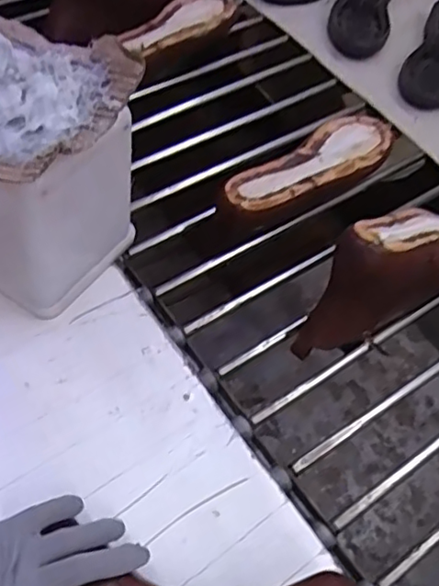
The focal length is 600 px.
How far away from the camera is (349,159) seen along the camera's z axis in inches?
28.42

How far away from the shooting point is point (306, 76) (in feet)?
3.04

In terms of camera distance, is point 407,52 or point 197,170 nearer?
point 197,170

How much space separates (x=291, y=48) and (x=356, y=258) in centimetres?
50.4

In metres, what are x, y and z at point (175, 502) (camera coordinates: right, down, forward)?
(-0.036, 0.172, 0.476)

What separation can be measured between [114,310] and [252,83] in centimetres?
48.1

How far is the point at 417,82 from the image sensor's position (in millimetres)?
939

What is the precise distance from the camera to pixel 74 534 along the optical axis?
39.8cm

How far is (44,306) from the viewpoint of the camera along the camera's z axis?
55.1 centimetres

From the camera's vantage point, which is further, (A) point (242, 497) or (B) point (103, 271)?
(B) point (103, 271)

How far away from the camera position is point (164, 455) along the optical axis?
498mm

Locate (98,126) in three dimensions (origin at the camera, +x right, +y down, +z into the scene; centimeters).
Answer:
(-9.3, -12.6, 46.3)

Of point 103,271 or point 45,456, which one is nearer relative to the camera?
point 45,456

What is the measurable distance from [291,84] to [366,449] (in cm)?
52.5

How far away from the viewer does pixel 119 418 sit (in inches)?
20.04

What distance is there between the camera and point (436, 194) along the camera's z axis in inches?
32.35

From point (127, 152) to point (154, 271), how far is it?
204 millimetres

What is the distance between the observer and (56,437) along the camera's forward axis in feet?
1.60

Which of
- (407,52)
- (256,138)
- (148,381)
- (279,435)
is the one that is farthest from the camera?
(407,52)

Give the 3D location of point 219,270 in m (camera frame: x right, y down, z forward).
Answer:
(-0.002, -0.024, 0.690)

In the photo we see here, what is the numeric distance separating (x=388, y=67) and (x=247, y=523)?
29.28 inches

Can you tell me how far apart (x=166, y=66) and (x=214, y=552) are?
0.65 metres

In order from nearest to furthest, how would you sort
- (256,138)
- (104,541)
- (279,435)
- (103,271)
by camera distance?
(104,541)
(103,271)
(279,435)
(256,138)
